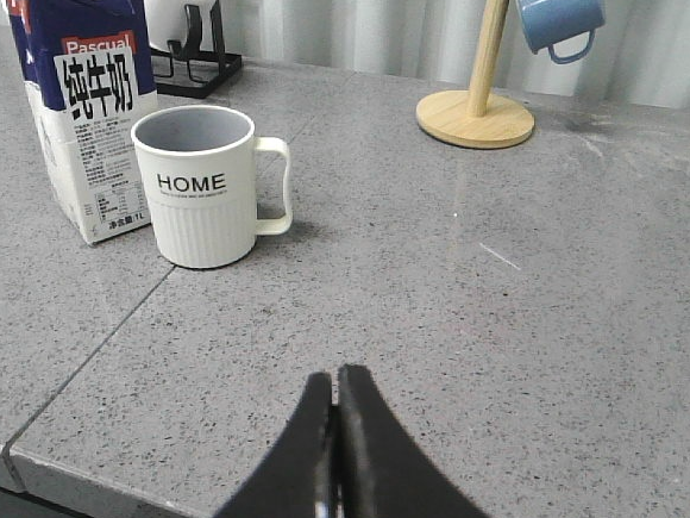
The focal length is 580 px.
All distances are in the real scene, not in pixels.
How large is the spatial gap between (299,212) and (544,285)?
20.3 cm

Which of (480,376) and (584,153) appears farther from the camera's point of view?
(584,153)

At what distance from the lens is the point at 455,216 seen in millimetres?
502

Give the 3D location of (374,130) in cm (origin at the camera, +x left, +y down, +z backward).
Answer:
(-3.2, -13.9, -63.6)

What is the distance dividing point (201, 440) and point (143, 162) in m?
0.185

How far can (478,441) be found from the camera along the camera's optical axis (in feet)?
1.051

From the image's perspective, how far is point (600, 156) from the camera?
23.64 inches

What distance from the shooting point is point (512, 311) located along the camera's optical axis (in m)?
0.406

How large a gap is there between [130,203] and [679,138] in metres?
0.564

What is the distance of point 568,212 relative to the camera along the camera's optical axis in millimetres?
512

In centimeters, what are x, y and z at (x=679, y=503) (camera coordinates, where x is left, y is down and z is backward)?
(-16.5, 12.0, -29.7)

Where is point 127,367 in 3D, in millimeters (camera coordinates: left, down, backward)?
(131, 65, -352)

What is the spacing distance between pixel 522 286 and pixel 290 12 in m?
0.546

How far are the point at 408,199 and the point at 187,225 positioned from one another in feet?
0.674

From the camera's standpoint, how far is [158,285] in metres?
0.416

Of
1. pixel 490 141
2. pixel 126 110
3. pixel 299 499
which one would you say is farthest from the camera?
pixel 490 141

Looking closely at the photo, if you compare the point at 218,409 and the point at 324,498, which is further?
the point at 218,409

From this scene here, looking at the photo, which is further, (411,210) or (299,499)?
(411,210)

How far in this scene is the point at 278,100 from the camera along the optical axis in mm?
691

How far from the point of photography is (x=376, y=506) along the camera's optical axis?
7.0cm

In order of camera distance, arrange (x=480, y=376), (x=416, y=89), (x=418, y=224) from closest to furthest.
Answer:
(x=480, y=376), (x=418, y=224), (x=416, y=89)

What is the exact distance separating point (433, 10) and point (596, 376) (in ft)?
1.807

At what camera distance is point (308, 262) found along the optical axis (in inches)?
17.35
